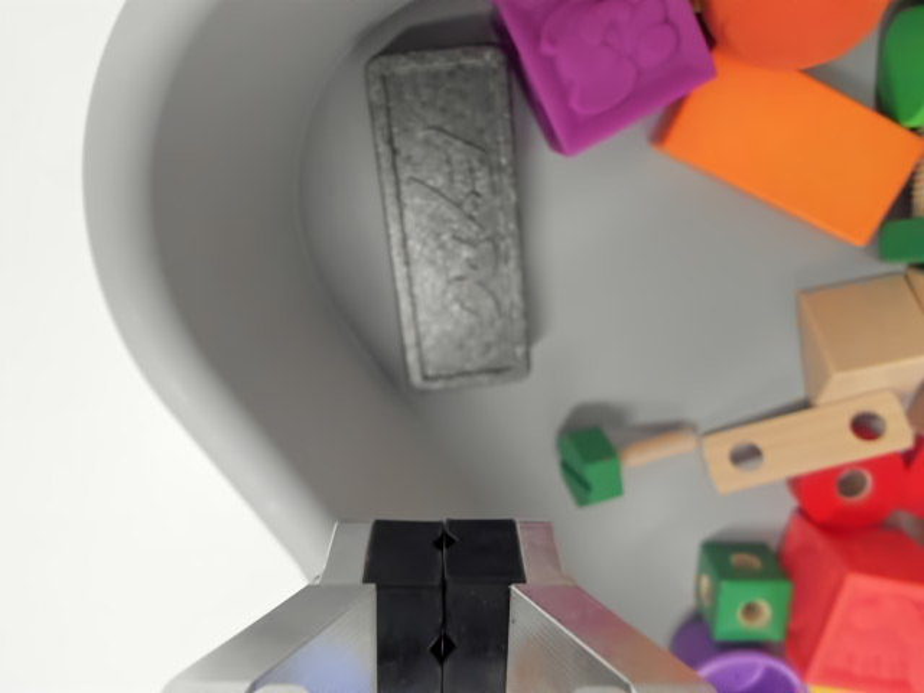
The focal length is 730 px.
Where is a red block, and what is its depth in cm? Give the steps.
Location: (852, 497)
Edge pixels: (845, 465), (860, 528)
Size in the image = sqrt((860 - 845)^2 + (528 - 465)^2) = 65 px
True size ≈ 2.9 cm
Distance = focal length * true size / size in the image = 730 * 2.9 / 65 = 32.6 cm
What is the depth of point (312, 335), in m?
0.266
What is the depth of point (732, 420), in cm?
33.0
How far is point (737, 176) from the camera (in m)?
0.277
